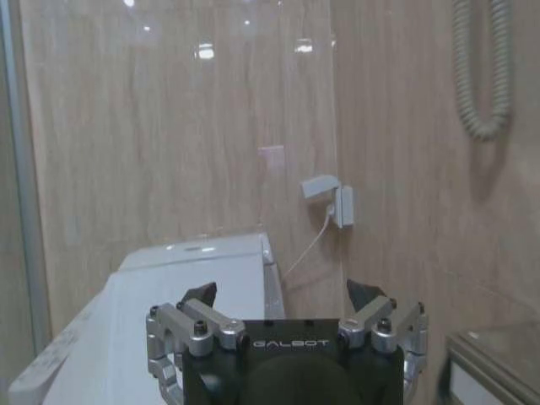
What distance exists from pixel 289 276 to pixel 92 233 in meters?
0.67

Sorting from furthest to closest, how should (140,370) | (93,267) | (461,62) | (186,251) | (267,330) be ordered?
1. (93,267)
2. (186,251)
3. (140,370)
4. (461,62)
5. (267,330)

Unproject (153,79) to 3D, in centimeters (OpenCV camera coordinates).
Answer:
(-41.1, -32.0, 91.5)

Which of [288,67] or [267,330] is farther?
[288,67]

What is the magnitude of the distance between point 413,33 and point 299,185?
501mm

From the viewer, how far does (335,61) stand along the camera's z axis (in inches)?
35.91

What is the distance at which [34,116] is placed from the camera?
0.89 meters

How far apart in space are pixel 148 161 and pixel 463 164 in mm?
875

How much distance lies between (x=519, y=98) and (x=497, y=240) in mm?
128

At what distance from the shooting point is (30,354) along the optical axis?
0.84 meters

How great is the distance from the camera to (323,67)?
91.1 cm

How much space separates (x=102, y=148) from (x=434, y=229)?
3.204 ft

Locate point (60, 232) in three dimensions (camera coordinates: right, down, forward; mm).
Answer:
(-712, 69, 884)

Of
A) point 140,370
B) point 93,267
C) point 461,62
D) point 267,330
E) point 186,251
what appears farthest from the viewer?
point 93,267

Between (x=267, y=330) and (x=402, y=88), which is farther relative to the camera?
(x=402, y=88)

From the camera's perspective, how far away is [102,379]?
0.46 meters

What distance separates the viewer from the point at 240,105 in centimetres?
91.5

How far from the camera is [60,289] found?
0.87m

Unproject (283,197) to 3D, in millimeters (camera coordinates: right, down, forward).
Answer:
(32, -21, 912)

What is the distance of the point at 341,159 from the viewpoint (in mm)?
903

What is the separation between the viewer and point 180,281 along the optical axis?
1.917 ft

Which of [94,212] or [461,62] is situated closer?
[461,62]

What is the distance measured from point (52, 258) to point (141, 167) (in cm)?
36.6
